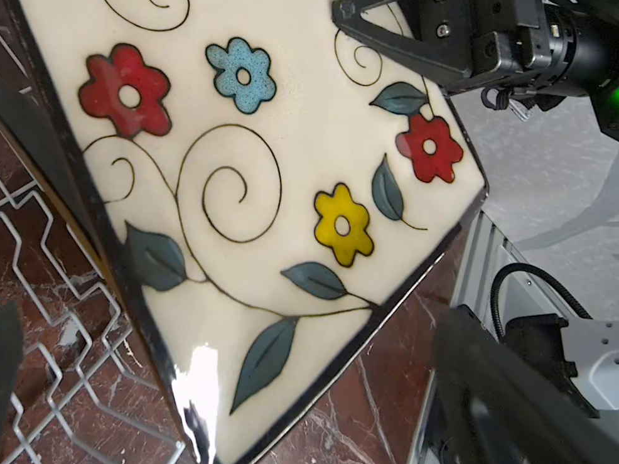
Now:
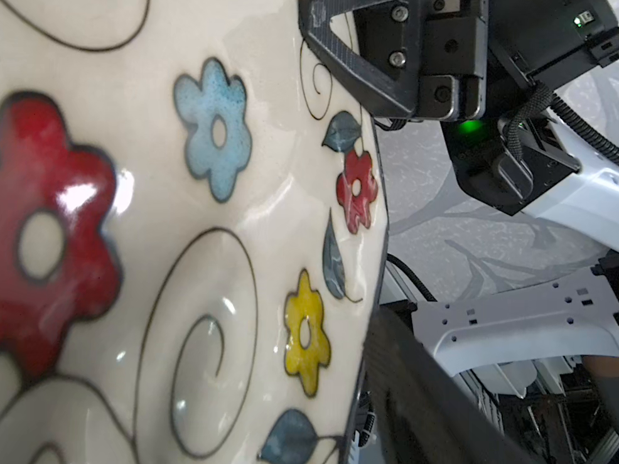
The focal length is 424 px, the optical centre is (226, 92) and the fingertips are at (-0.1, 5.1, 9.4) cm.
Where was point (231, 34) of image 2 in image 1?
[255, 25]
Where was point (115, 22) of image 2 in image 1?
[168, 19]
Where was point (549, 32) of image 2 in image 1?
out of view
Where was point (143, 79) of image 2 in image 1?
[185, 44]
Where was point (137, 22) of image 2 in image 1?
[181, 19]
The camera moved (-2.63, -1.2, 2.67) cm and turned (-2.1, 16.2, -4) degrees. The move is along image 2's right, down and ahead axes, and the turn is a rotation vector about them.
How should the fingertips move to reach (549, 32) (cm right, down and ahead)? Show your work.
Same point in image 1: out of view, so can't triangulate
Depth by eye ~ 24.2 cm
Right of the camera ~ 18.5 cm
Down from the camera ~ -3.2 cm
From the fingertips = (right, down, depth) - fingertips = (18.5, -3.2, 24.2) - (-0.1, 5.1, 9.4) = (18.6, -8.3, 14.8) cm
Between the fingers? no
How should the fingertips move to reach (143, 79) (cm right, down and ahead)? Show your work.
Same point in image 1: (185, 44)
Lens distortion: small
Corrected for the turn = (185, 44) rotated by (2.1, -16.2, 4) degrees = (61, 17)
Parallax in x = 61 - 143 = -82 px
Pixels from centre = 61 - 226 = -165 px
Depth = (focal length * move right - pixels from centre * move ahead) / parallax = (424 * (-2.63) - (-165) * 2.67) / (-82) = (-1115.12 - (-440.55)) / (-82) = -674.57 / (-82) = 8.2 cm
Right of the camera = (x - centre x) * depth / focal length = (143 - 226) * 8.2 / 424 = -1.6 cm
Down from the camera = (y - centre y) * depth / focal length = (79 - 92) * 8.2 / 424 = -0.3 cm
From the fingertips = (right, down, depth) - fingertips = (-1.6, -0.3, 8.2) - (-0.1, 5.1, 9.4) = (-1.5, -5.4, -1.2) cm
Between the fingers? no
